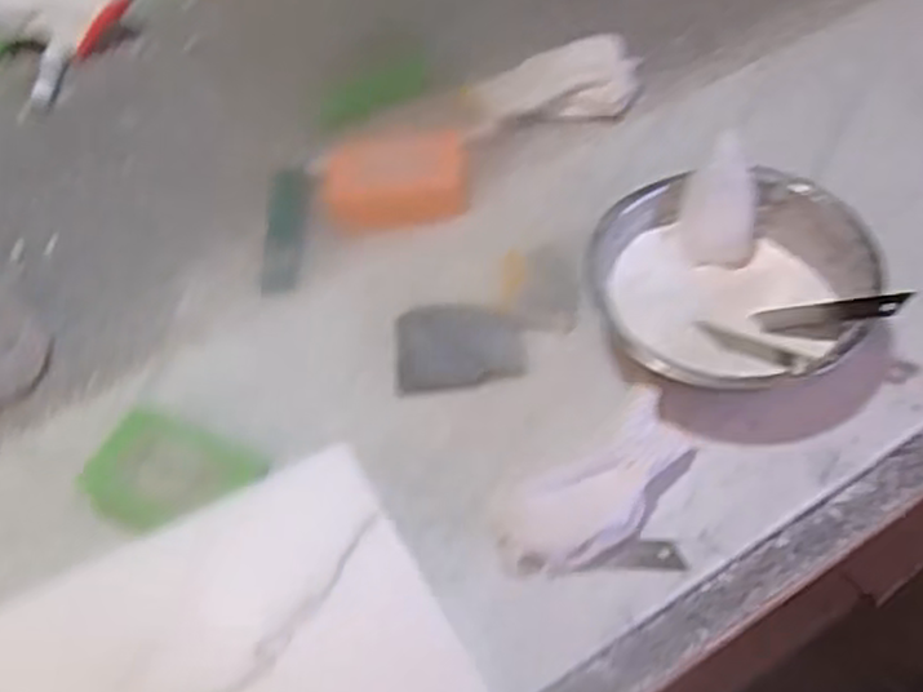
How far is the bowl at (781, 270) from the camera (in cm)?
56.0
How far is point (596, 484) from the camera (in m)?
0.49
